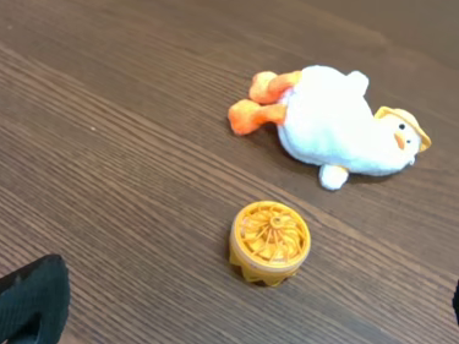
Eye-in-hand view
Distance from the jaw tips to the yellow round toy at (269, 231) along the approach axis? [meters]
Approx. 0.127 m.

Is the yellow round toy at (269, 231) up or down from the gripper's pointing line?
Down.

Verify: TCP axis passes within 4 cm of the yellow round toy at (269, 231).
No.

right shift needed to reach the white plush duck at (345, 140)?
Yes.

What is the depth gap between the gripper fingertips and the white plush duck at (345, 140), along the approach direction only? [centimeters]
Approx. 20.6 cm.

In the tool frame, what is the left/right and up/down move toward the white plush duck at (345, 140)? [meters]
Right by 0.063 m, down by 0.068 m.

